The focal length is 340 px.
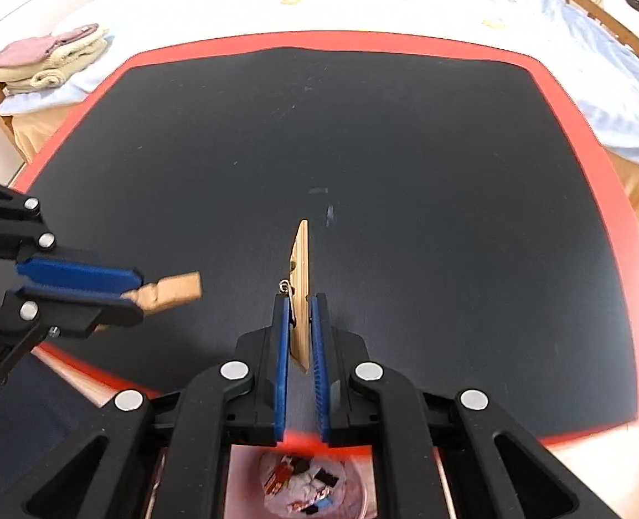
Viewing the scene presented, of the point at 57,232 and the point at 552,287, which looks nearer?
the point at 552,287

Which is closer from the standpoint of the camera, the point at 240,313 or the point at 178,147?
the point at 240,313

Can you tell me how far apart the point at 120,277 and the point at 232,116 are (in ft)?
0.88

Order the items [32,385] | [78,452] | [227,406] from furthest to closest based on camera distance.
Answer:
[32,385] → [227,406] → [78,452]

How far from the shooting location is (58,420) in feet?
0.60

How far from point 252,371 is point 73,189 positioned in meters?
0.36

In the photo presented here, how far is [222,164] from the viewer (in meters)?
0.30

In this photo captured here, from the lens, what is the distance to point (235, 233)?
10.06 inches

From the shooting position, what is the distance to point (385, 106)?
1.068 feet

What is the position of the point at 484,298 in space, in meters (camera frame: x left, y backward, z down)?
(-0.112, -0.212, 0.029)

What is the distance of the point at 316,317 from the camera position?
0.341 feet

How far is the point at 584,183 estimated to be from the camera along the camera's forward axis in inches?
10.02

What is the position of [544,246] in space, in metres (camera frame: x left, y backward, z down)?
(-0.177, -0.226, -0.005)

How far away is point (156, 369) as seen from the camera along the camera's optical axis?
20.3 cm

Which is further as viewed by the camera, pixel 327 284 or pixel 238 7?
pixel 238 7

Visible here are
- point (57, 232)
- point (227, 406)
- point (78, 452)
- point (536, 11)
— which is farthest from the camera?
point (536, 11)

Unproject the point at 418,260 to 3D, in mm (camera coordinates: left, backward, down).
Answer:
(-70, -233, 2)

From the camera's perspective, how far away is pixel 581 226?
23.1 cm

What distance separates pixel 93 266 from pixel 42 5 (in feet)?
6.35

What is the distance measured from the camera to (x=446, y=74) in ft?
1.17

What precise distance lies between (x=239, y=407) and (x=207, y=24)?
902 mm

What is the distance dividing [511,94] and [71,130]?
23.58 inches

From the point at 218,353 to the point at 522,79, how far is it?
470 millimetres
